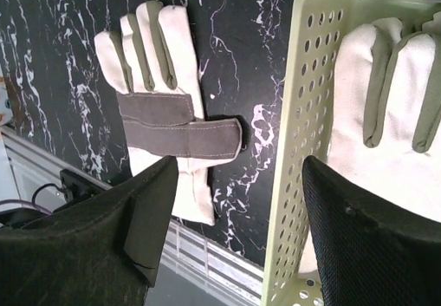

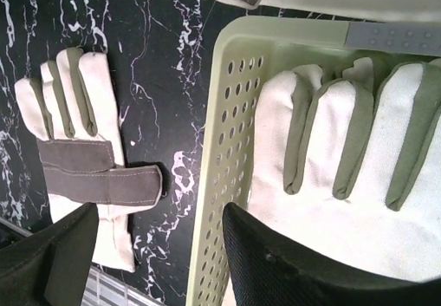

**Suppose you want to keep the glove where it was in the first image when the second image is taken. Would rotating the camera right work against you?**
Yes.

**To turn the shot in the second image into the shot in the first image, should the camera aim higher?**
No.

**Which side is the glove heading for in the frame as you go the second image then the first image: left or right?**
Right.

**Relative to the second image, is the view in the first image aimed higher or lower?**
Lower.

